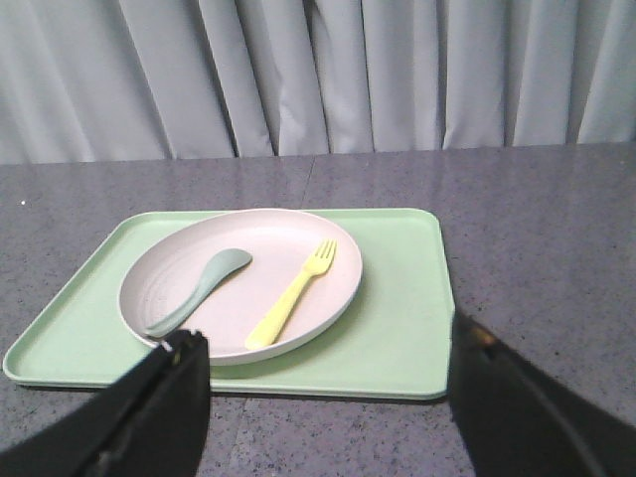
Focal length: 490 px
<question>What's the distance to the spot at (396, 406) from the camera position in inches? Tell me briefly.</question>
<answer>13.9 inches, roughly.</answer>
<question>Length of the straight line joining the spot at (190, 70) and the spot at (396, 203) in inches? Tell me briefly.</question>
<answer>About 14.2 inches apart.</answer>
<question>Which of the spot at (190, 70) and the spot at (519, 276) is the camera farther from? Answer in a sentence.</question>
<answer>The farther one is the spot at (190, 70).</answer>
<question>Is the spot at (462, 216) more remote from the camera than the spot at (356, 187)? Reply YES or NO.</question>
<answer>NO</answer>
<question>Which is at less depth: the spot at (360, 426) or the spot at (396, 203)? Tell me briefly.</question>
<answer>Should be the spot at (360, 426).</answer>
